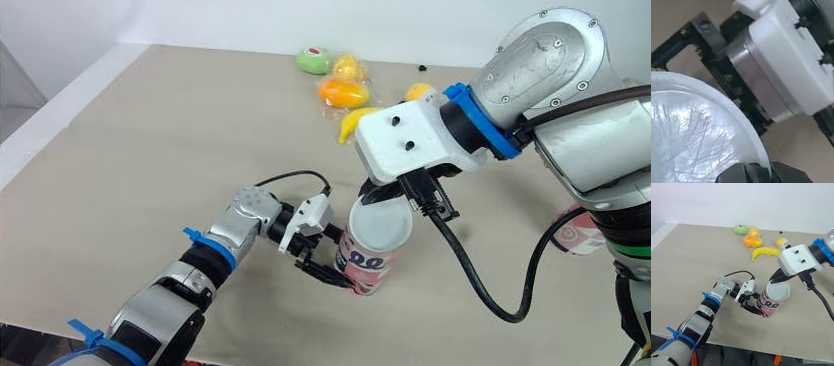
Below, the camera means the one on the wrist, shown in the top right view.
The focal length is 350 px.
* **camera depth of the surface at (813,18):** 7.5 inches
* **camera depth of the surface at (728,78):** 6.6 inches
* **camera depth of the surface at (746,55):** 6.2 inches
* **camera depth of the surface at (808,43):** 6.6 inches
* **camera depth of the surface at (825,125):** 7.0 inches
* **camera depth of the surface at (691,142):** 4.1 inches
